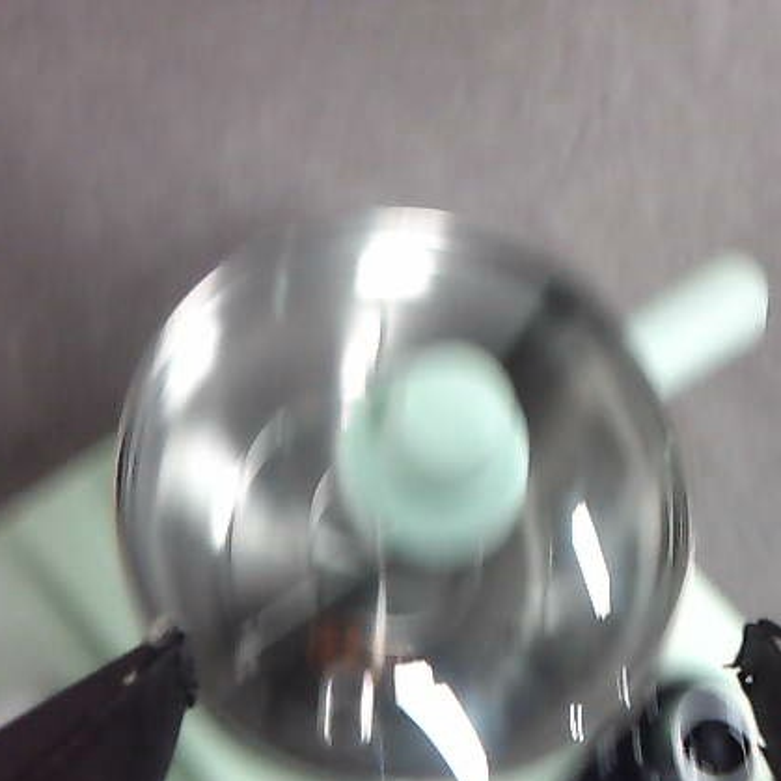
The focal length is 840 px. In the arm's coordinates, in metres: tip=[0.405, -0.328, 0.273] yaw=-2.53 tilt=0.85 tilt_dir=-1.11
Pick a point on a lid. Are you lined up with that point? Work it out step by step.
Lid: at (405, 489)
Spot straight below the gripper: (409, 751)
Gap right in the picture: about -0.006 m
Gap up in the picture: about 0.056 m
Picture right, in the arm's axes = (cos(yaw), sin(yaw)) = (cos(-2.53), sin(-2.53)) = (-0.819, -0.574)
Picture up, in the arm's axes = (-sin(yaw), cos(yaw)) = (0.574, -0.819)
Move = gap right * picture right + gap up * picture up = -0.006 * (-0.819, -0.574) + 0.056 * (0.574, -0.819) = (0.037, -0.042) m
Target = tip + move = (0.405, -0.328) + (0.037, -0.042) = (0.442, -0.370) m
Distance to move = sqrt(0.037^2 + (-0.042)^2) = 0.056 m
Lined up (within 0.02 m)? 0.056 >= 0.02, so no
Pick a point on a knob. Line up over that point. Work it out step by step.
Knob: at (435, 448)
Spot straight below the gripper: (409, 751)
Gap right in the picture: about -0.001 m
Gap up in the picture: about 0.060 m
Picture right, in the arm's axes = (cos(yaw), sin(yaw)) = (cos(-2.53), sin(-2.53)) = (-0.819, -0.574)
Picture up, in the arm's axes = (-sin(yaw), cos(yaw)) = (0.574, -0.819)
Move = gap right * picture right + gap up * picture up = -0.001 * (-0.819, -0.574) + 0.060 * (0.574, -0.819) = (0.035, -0.049) m
Target = tip + move = (0.405, -0.328) + (0.035, -0.049) = (0.440, -0.377) m
Distance to move = sqrt(0.035^2 + (-0.049)^2) = 0.060 m
Lined up before moving (within 0.02 m)? 0.060 >= 0.02, so no
